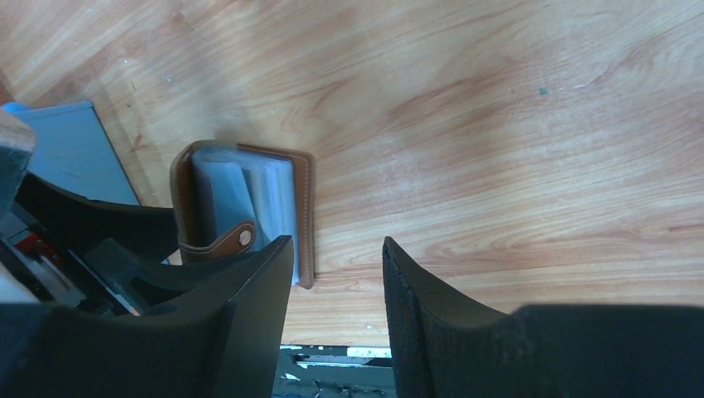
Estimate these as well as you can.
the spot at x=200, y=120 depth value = 9.8 in
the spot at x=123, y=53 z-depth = 9.9 in
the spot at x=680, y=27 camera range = 5.3 in
